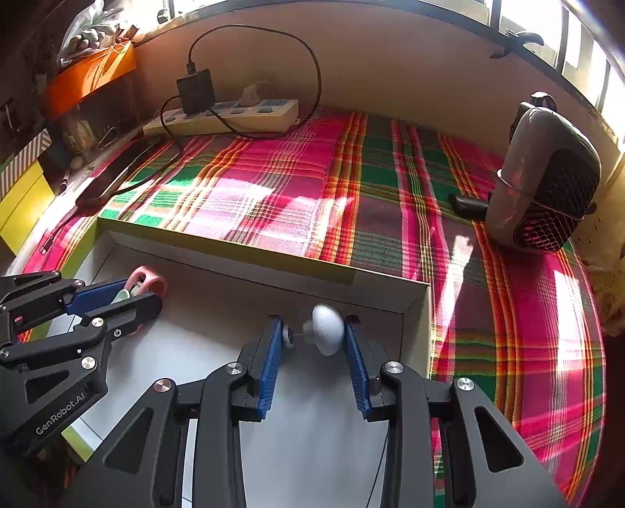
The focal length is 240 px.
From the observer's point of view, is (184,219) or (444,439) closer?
(444,439)

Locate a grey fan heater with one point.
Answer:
[543,188]

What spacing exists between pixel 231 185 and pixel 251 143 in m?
0.087

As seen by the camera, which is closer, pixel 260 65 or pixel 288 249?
pixel 288 249

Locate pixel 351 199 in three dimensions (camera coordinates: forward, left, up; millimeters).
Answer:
(191, -34, 52)

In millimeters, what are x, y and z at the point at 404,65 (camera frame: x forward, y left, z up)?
(244, -138, 288)

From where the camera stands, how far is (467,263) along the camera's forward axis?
0.516 ft

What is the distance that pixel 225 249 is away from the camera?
12.5 cm

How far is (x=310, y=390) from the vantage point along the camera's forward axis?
10.9 cm

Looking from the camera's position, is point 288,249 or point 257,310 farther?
point 288,249

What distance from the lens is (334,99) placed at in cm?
32.2

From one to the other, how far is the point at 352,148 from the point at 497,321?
8.83 inches

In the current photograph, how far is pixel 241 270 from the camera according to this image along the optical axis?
13.6 cm

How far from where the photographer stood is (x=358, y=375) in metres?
0.082

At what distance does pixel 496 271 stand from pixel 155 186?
13.12 inches

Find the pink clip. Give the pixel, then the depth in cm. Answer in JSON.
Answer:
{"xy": [150, 283], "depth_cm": 12.2}

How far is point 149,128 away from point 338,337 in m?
0.408

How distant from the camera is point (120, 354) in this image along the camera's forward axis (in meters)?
0.111

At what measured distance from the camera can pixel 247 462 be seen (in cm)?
8.5
